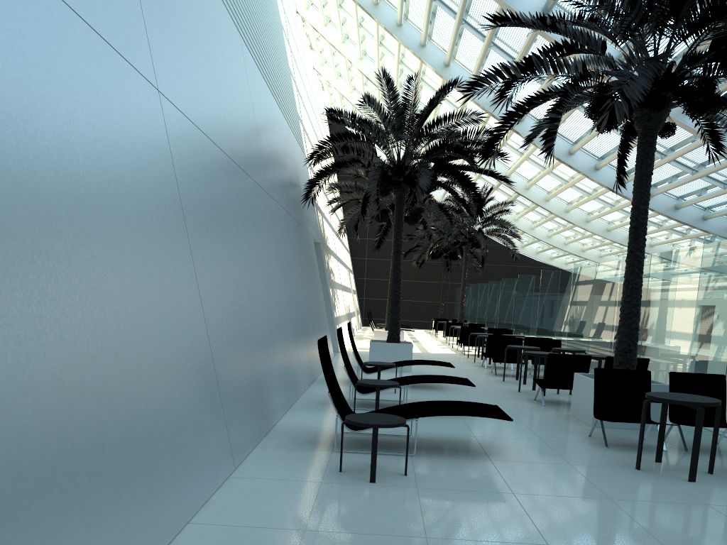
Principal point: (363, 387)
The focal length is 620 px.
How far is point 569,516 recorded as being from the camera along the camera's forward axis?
188 inches

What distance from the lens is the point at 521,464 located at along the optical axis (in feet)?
20.6

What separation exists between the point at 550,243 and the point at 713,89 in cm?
2478

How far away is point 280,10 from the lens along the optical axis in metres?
17.6

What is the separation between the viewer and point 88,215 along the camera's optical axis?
3484mm

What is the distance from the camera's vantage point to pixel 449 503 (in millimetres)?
4929

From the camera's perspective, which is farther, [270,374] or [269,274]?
[269,274]

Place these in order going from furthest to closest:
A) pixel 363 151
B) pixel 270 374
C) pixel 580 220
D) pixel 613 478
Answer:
pixel 580 220
pixel 363 151
pixel 270 374
pixel 613 478

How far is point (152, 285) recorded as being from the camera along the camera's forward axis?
14.1ft

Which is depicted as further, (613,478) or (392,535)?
(613,478)

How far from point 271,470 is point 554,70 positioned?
6.81m

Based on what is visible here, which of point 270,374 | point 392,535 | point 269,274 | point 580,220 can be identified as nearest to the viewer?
point 392,535

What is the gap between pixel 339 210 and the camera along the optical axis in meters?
34.1

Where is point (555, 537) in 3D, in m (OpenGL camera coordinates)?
(1.34, -1.04, -4.31)

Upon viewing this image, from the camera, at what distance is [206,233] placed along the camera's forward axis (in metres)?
5.90

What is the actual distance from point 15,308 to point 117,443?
986 millimetres

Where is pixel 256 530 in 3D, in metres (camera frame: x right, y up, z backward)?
(-0.72, -0.96, -4.15)

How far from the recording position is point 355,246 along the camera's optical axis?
3860cm

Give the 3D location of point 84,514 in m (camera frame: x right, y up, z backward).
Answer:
(-1.32, -0.60, -2.93)

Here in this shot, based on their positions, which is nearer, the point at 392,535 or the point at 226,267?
the point at 392,535

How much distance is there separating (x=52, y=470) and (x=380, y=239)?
20.0 metres

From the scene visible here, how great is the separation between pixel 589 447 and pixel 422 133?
9.48m

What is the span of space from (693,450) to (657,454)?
77 centimetres
